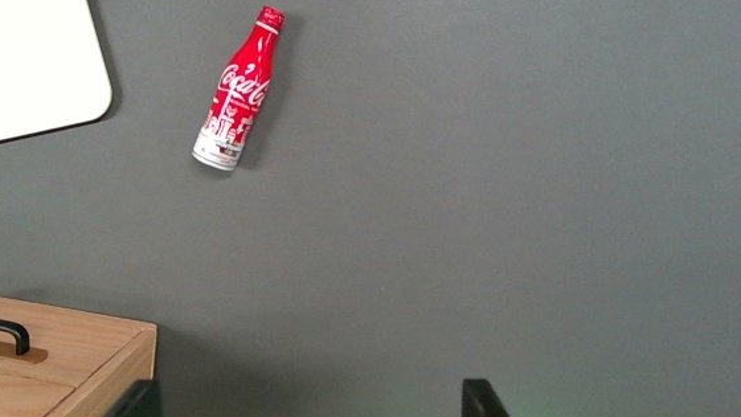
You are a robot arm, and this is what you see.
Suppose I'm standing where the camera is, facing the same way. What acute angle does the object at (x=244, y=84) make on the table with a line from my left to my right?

64°

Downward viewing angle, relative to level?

80°

